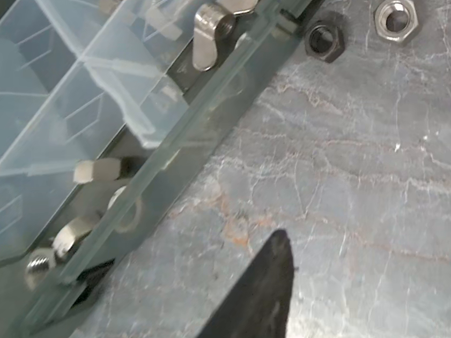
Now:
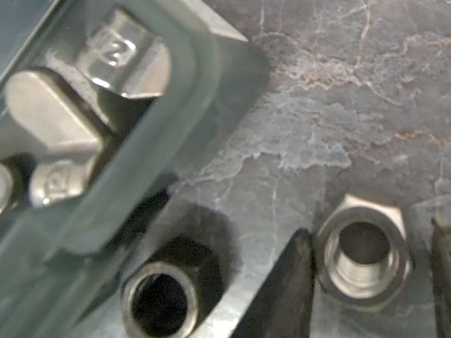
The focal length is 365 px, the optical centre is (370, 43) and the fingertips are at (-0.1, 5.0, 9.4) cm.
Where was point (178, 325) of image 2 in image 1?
[327, 48]
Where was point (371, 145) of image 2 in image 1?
out of view
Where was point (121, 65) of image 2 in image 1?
out of view
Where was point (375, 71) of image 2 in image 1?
out of view
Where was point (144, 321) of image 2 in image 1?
[313, 45]
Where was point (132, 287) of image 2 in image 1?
[308, 34]
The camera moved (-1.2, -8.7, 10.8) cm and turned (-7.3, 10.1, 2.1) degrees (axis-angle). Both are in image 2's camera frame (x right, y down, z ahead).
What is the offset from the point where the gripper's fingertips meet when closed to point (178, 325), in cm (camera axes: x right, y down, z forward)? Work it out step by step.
Same point in image 1: (327, 48)
Lens distortion: small
With the camera's turn undone = (327, 48) rotated by (7.3, -10.1, -2.1) degrees = (258, 3)
Disparity in y = 3 − 325 = -322 px
Pixels from centre = 3 − 43 = -40 px
Depth = (focal length × move down − pixels from centre × move ahead) / disparity = (365 × (-8.7) − (-40) × 10.8) / (-322) = (-3175.5 − (-432)) / (-322) = -2743.5 / (-322) = 8.5 cm
Right of the camera ≈ -4.5 cm
Down from the camera ≈ 6.2 cm
From the fingertips = (right, down, depth) − fingertips = (-4.5, 6.2, 8.5) − (-0.1, 5.0, 9.4) = (-4.4, 1.2, -0.9) cm
Is that point where the fingertips would close? maybe
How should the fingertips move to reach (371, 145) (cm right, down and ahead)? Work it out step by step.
Same point in image 1: out of view, so can't triangulate
Depth by eye ≈ 10.1 cm
Right of the camera = (x − centre x) × depth / focal length = (371 − 370) × 10.1 / 365 = 0.0 cm
Down from the camera = (y − centre y) × depth / focal length = (145 − 43) × 10.1 / 365 = 2.8 cm
From the fingertips = (right, down, depth) − fingertips = (0.0, 2.8, 10.1) − (-0.1, 5.0, 9.4) = (0.1, -2.2, 0.7) cm
Is that point where the fingertips would close? no
